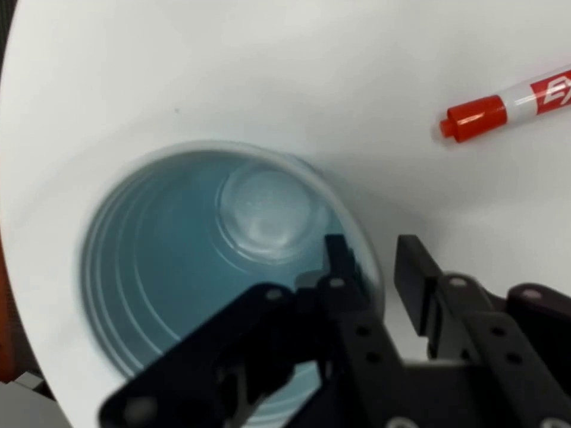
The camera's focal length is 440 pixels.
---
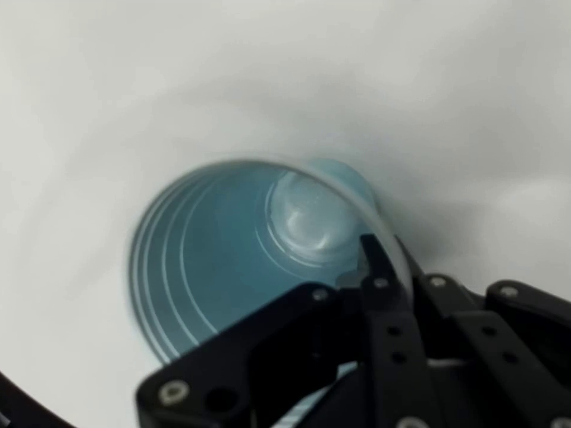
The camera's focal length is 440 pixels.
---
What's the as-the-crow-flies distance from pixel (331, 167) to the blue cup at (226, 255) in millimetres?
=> 77 millimeters
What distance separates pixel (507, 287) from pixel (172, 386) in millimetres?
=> 91 millimeters
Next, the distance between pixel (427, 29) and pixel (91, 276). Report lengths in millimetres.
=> 269 millimeters
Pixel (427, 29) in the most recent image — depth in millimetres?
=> 224 millimeters
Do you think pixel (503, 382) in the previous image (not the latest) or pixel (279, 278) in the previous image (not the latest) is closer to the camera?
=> Pixel (503, 382) in the previous image (not the latest)
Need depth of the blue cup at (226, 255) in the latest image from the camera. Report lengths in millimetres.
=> 226 millimeters
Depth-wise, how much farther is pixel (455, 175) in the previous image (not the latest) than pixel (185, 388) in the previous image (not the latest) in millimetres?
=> 139 millimeters
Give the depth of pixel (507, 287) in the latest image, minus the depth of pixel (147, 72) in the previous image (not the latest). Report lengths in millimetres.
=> -115 millimeters
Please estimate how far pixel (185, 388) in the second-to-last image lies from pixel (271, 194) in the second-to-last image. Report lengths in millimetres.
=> 155 millimeters
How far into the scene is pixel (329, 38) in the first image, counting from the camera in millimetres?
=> 218 millimeters
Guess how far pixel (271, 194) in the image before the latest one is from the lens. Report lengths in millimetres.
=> 235 millimeters
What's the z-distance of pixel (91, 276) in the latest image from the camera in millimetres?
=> 315 millimeters
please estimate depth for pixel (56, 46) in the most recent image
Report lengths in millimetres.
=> 283 millimeters
